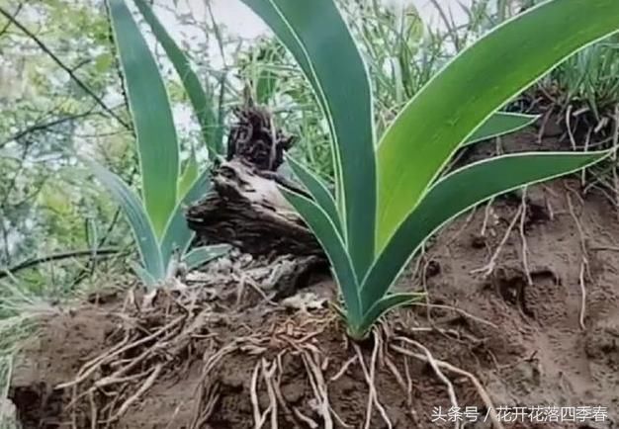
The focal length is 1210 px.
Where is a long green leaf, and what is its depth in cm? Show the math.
Pixel: (462, 201)
Edge pixels: (361, 290), (608, 151)
Size in pixels = sqrt((608 - 361)**2 + (290 - 151)**2) = 283 px
Physical size ~ 21.8 cm
Distance from the camera = focal length * physical size / size in pixels = 1210 * 21.8 / 283 = 93.2 cm
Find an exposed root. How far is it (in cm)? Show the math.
Pixel: (582, 263)
Edge pixels: (572, 191), (585, 327)
Size in pixels = sqrt((585 - 572)**2 + (327 - 191)**2) = 137 px
Physical size ~ 11.8 cm
Distance from the camera = focal length * physical size / size in pixels = 1210 * 11.8 / 137 = 104.2 cm
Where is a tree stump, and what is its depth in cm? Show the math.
Pixel: (253, 195)
Edge pixels: (243, 108), (261, 254)
Size in pixels = sqrt((261 - 243)**2 + (254 - 108)**2) = 147 px
Physical size ~ 13.1 cm
Distance from the camera = focal length * physical size / size in pixels = 1210 * 13.1 / 147 = 107.8 cm
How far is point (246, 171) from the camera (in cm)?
108.3
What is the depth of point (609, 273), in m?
1.04
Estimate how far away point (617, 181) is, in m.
1.08
